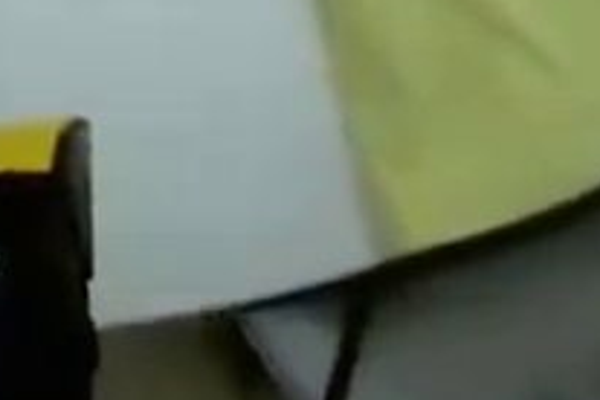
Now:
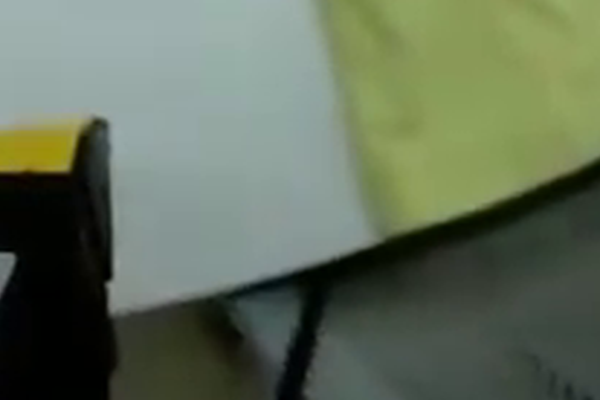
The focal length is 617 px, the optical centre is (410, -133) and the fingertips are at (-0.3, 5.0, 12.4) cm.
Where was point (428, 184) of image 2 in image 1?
[427, 212]
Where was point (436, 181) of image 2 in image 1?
[435, 209]
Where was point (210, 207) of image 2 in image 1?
[223, 231]
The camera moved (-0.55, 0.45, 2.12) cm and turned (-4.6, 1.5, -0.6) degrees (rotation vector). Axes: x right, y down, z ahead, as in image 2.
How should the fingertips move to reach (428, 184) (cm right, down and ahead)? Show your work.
Same point in image 1: (427, 212)
Lens distortion: too large to triangulate
Depth by eye ≈ 16.1 cm
Right of the camera ≈ 0.5 cm
Down from the camera ≈ 9.2 cm
From the fingertips = (right, down, depth) - fingertips = (0.5, 9.2, 16.1) - (-0.3, 5.0, 12.4) = (0.8, 4.2, 3.7) cm
Would closing now pinch that exact spot? no
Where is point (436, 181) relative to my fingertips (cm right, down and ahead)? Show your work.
Same point in image 1: (435, 209)
Lens distortion: too large to triangulate
Depth by eye ≈ 16.3 cm
Right of the camera ≈ 0.8 cm
Down from the camera ≈ 9.2 cm
From the fingertips = (right, down, depth) - fingertips = (0.8, 9.2, 16.3) - (-0.3, 5.0, 12.4) = (1.1, 4.2, 3.9) cm
Would closing now pinch that exact spot? no
